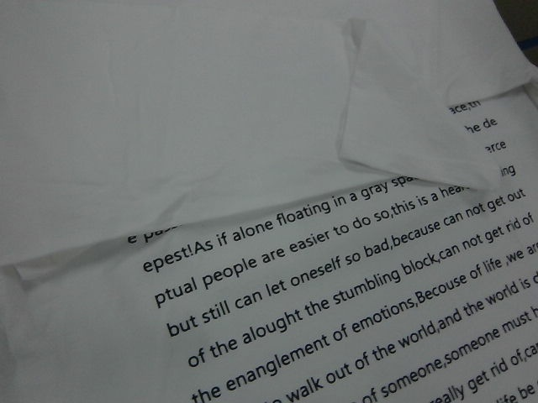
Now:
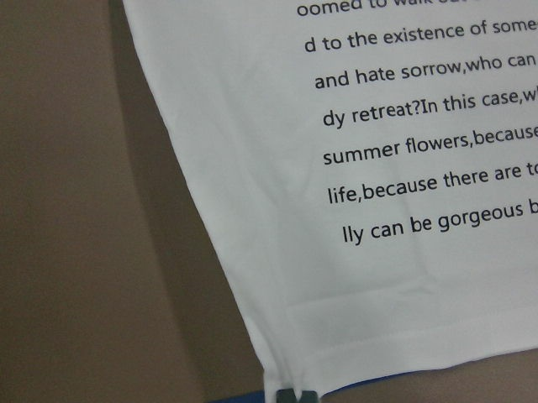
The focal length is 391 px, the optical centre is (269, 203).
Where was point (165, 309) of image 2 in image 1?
out of view
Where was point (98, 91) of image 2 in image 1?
out of view
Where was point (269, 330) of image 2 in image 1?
out of view
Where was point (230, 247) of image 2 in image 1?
out of view
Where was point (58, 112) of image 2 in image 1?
out of view
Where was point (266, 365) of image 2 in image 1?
out of view
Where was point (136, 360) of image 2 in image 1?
out of view
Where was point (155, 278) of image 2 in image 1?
out of view
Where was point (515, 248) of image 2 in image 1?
out of view
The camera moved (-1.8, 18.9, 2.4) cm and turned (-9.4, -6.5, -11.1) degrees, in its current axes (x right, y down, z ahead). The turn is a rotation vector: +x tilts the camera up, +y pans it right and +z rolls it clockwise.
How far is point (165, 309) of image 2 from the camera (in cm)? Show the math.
Same point in image 1: out of view, so can't triangulate
Estimated depth ≈ 20.9 cm
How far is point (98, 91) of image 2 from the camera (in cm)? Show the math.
Same point in image 1: out of view, so can't triangulate
Estimated depth ≈ 21.8 cm
